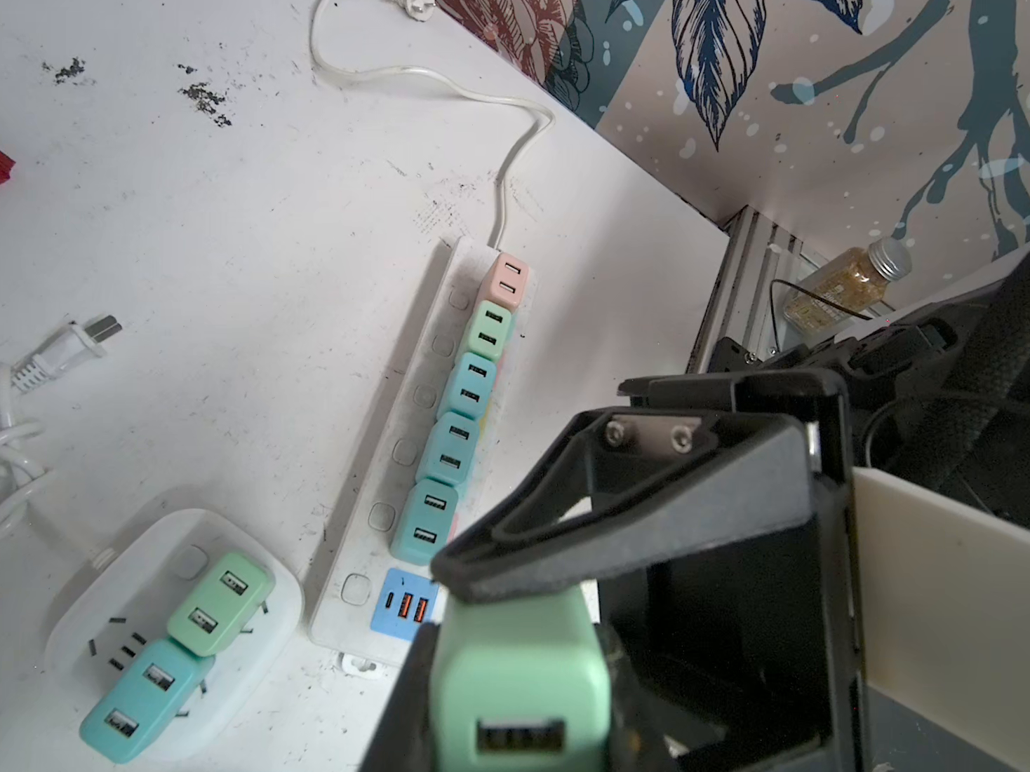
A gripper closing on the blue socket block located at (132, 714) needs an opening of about 1.1 in.
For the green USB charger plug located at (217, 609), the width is 1.1 in.
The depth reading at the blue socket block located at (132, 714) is 7.9 in.
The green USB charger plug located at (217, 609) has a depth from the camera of 8.8 in.
